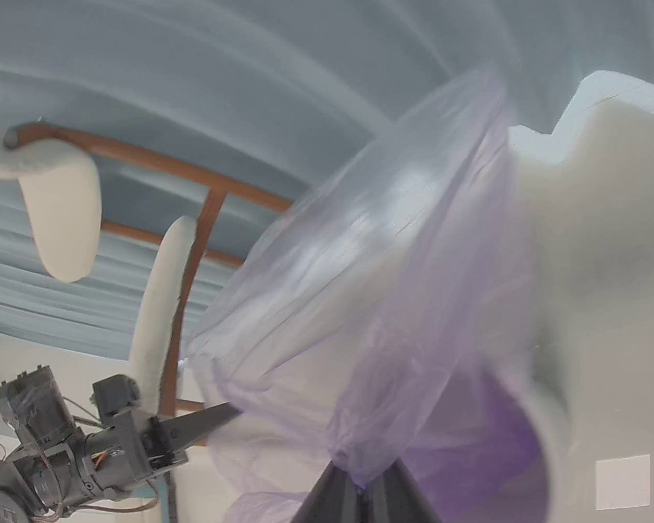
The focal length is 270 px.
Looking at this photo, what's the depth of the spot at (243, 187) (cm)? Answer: 46.5 centimetres
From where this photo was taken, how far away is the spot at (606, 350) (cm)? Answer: 22.0 centimetres
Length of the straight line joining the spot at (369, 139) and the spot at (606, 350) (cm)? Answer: 52.3 centimetres
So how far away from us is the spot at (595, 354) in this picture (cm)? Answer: 23.1 centimetres
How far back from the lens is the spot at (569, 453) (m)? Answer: 0.205 metres
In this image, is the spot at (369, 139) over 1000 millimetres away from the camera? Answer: no
